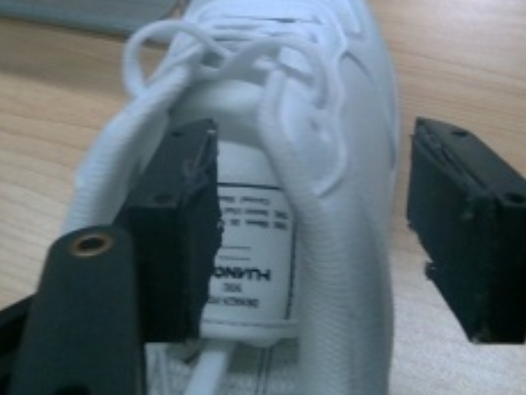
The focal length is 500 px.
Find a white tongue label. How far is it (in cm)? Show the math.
Pixel: (252, 304)
Edge pixels: (248, 336), (259, 185)
Size in the image = sqrt((259 - 248)**2 + (336 - 185)**2) = 151 px
Actual size ~ 4.3 cm
Depth = focal length * actual size / size in the image = 500 * 4.3 / 151 = 14.2 cm
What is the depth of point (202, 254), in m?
0.083
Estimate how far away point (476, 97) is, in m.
0.247
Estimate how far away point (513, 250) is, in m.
0.072
